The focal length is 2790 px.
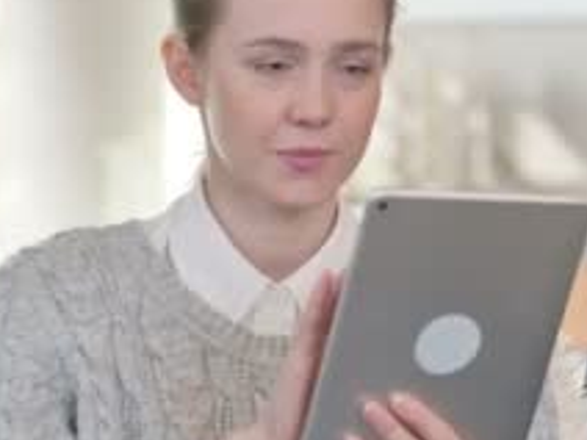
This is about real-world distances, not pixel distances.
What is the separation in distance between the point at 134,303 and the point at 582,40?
482cm

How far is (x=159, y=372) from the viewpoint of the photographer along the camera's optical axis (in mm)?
2186

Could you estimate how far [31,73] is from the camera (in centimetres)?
687

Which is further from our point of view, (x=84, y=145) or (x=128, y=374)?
(x=84, y=145)

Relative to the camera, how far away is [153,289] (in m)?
2.22

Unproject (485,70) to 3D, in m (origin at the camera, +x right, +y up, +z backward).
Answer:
(0.48, 0.37, -6.92)

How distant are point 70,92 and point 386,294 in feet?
16.7

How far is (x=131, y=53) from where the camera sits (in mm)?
6988

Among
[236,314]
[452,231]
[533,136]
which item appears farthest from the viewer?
[533,136]

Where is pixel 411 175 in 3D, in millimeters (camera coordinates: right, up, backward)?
(280, 106, -6640)

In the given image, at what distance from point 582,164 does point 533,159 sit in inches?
6.0

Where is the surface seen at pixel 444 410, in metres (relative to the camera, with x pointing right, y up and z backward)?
(0.11, -0.13, -1.95)

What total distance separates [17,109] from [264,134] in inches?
188

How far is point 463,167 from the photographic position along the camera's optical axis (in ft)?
21.9

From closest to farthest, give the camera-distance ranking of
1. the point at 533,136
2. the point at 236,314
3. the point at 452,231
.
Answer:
the point at 452,231 → the point at 236,314 → the point at 533,136

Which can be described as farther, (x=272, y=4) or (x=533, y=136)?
(x=533, y=136)

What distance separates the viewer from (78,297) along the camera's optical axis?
217cm

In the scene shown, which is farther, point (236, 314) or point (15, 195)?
point (15, 195)

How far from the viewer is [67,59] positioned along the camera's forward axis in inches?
272

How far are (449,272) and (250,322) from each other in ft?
1.23

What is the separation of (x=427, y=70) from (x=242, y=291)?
458 cm

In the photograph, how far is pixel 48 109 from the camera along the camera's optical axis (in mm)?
6884

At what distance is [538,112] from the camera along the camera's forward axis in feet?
22.7
